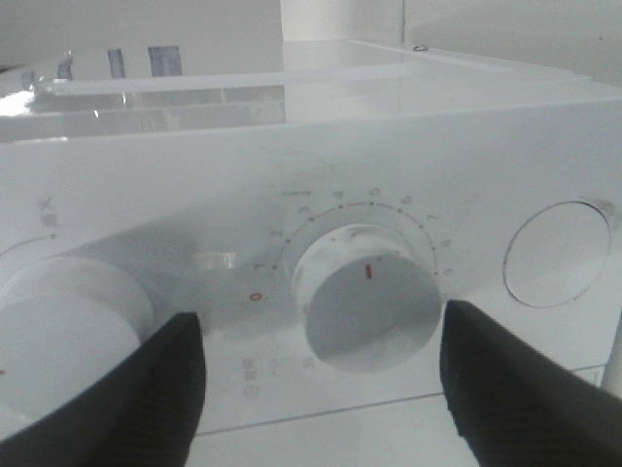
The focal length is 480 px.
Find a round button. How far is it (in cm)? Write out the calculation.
Pixel: (558, 254)
Endpoints: (513, 298), (600, 211)
Size in pixels = √((600 - 513)² + (298 - 211)²) = 123 px
Real size ≈ 3.5 cm
Depth = focal length · real size / size in pixels = 480 · 3.5 / 123 = 13.7 cm
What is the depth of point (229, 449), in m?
0.156
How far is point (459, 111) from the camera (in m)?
0.125
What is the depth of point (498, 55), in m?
0.243
